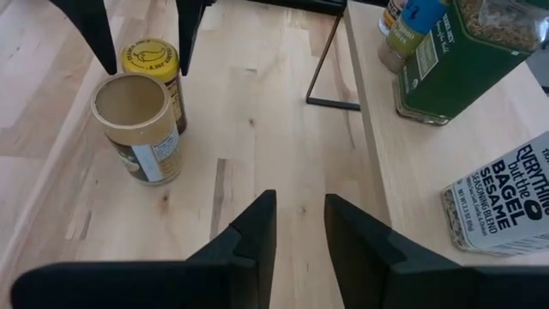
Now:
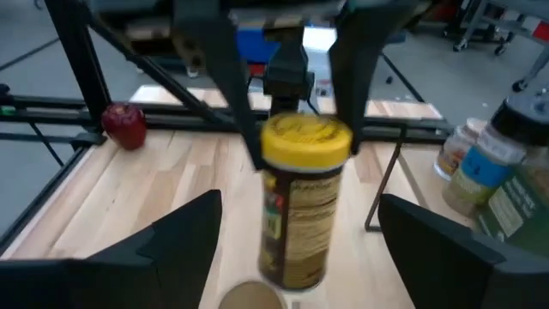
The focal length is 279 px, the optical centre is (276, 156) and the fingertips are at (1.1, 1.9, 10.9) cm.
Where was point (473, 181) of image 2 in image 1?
[409, 28]
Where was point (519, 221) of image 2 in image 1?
[435, 60]
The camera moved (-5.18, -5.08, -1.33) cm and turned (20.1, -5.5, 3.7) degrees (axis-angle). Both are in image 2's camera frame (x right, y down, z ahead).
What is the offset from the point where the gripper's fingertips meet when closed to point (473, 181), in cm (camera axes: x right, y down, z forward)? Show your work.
In image 1: (409, 28)
Lens distortion: small
With the camera's turn undone = (409, 28) rotated by (-20.1, 5.5, -3.7) degrees = (424, 122)
Disparity in y = 122 - 181 = -59 px
Pixels from centre = 122 - 156 = -34 px
Depth = (focal length * move down - pixels from centre * move ahead) / disparity = (279 * (-5.08) - (-34) * (-1.33)) / (-59) = (-1417.32 - 45.22) / (-59) = -1462.54 / (-59) = 24.8 cm
Right of the camera ≈ 17.7 cm
Down from the camera ≈ 2.2 cm
From the fingertips = (right, down, depth) - fingertips = (17.7, 2.2, 24.8) - (1.1, 1.9, 10.9) = (16.6, 0.3, 13.9) cm
Would the fingertips close on that exact spot? no
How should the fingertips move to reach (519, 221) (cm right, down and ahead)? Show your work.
In image 1: (435, 60)
Lens distortion: small
With the camera's turn undone = (435, 60) rotated by (-20.1, 5.5, -3.7) degrees = (458, 148)
Disparity in y = 148 - 221 = -73 px
Pixels from centre = 148 - 156 = -8 px
Depth = (focal length * move down - pixels from centre * move ahead) / disparity = (279 * (-5.08) - (-8) * (-1.33)) / (-73) = (-1417.32 - 10.64) / (-73) = -1427.96 / (-73) = 19.6 cm
Right of the camera ≈ 17.3 cm
Down from the camera ≈ 4.6 cm
From the fingertips = (right, down, depth) - fingertips = (17.3, 4.6, 19.6) - (1.1, 1.9, 10.9) = (16.2, 2.7, 8.7) cm
Would the fingertips close on that exact spot? no
